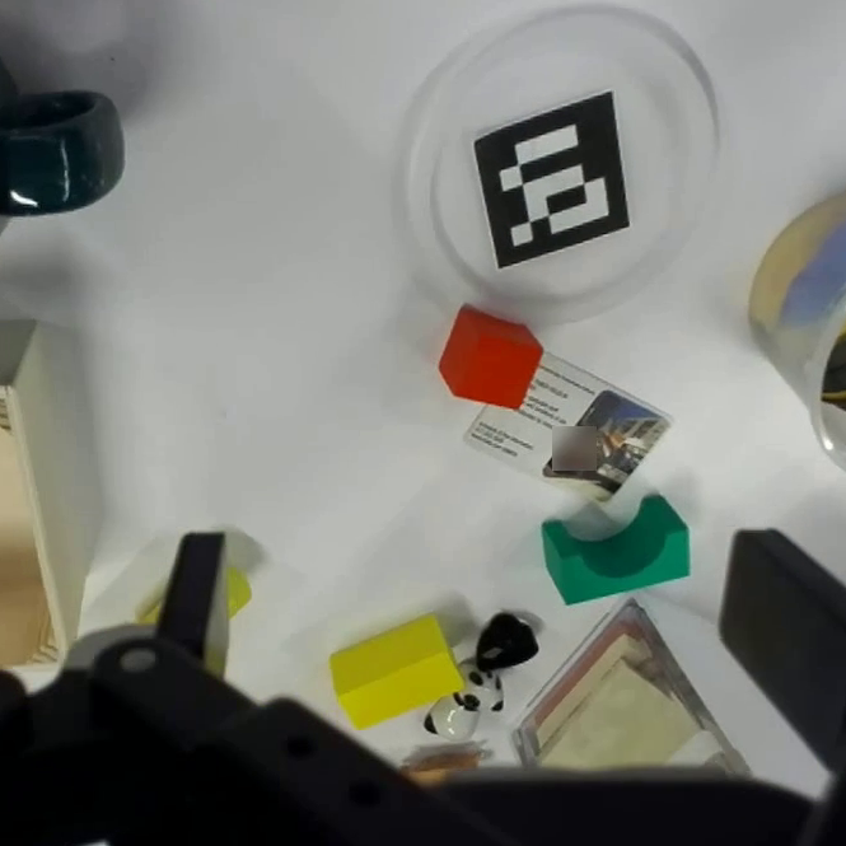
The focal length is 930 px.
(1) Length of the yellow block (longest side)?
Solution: approx. 6.0 centimetres
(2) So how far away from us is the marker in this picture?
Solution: approx. 37.0 centimetres
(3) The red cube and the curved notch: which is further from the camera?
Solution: the curved notch
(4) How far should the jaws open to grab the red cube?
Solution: approx. 3.9 centimetres
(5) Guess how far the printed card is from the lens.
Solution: approx. 42.6 centimetres
